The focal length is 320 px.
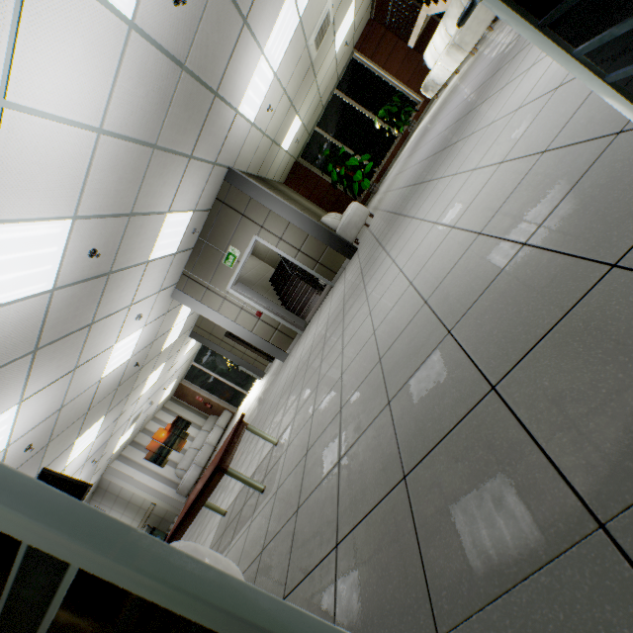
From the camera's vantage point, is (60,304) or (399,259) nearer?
(399,259)

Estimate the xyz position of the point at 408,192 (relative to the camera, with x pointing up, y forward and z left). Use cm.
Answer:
(197, 503, -147)

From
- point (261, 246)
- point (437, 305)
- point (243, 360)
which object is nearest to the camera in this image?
point (437, 305)

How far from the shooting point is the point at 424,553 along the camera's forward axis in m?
0.97

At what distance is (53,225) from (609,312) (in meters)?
4.49

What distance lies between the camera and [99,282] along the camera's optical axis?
4.73 meters

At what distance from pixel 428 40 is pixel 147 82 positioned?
37.3ft

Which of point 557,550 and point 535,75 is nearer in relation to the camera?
point 557,550

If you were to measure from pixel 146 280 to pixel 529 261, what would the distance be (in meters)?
6.44

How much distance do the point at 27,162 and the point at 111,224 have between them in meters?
1.51

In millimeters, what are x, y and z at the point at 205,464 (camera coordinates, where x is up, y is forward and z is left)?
(-6278, 13438, 4724)

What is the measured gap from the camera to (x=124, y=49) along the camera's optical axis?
3006 mm

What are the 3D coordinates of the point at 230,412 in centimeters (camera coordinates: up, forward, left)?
(-506, 1661, 449)

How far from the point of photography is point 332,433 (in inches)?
88.1

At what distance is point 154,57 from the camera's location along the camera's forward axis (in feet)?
11.1

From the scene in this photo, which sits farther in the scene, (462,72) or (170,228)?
(462,72)

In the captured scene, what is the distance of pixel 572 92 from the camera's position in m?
1.78

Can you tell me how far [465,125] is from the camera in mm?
3938

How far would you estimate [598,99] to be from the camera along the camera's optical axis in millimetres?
1489

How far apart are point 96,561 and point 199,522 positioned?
6701 millimetres

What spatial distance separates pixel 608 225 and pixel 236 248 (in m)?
7.08

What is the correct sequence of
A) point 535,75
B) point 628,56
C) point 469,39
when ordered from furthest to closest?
point 469,39, point 535,75, point 628,56

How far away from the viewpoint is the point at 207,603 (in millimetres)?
637
